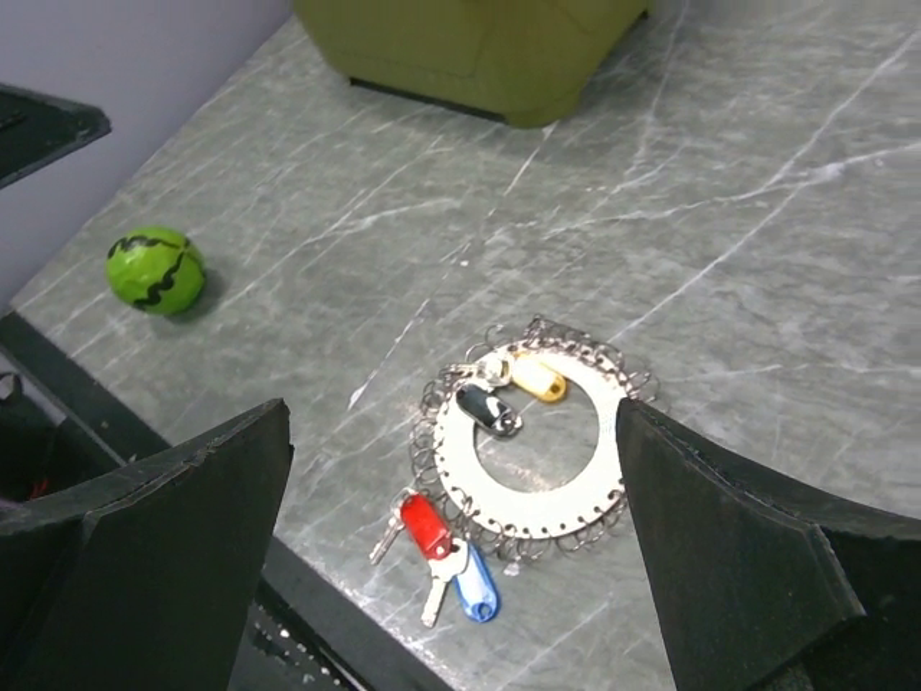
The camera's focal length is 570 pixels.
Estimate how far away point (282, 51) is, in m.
0.766
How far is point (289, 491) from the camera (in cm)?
41.6
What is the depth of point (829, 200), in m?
0.401
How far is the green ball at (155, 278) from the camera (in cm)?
51.1
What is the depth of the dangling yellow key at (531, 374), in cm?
40.6
